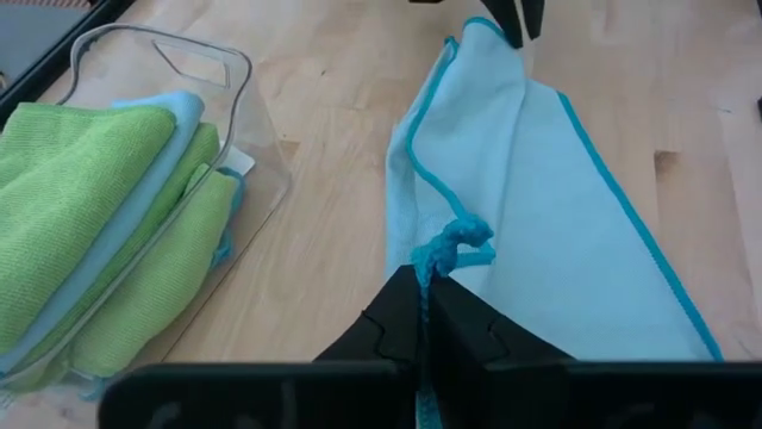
Please check if the green towel @ [155, 293]'s width goes beyond 7 centimetres. -> no
Where along the depth axis is the light blue towel @ [183, 103], counting from the camera? No need to be exact. -> The picture puts the light blue towel @ [183, 103] at a depth of 28 centimetres.
